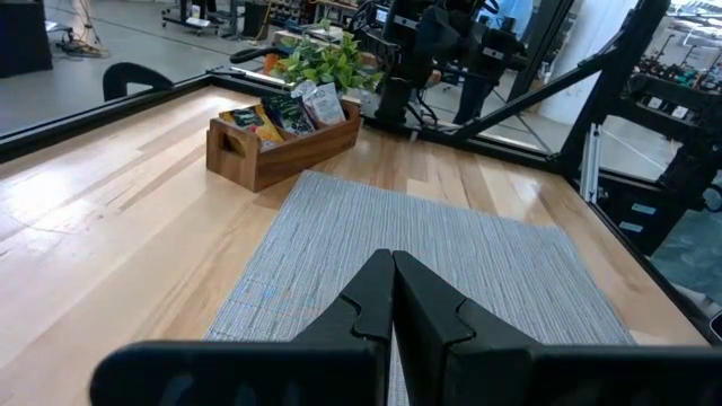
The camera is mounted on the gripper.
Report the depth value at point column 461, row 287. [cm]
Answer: 35.2 cm.
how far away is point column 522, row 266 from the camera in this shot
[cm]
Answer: 40.2 cm.
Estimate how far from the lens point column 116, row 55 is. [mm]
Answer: 3213 mm.
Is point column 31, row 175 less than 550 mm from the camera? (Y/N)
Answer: Y.
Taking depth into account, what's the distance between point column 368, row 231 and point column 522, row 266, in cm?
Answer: 17.5 cm.
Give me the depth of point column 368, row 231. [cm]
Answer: 39.8 cm.
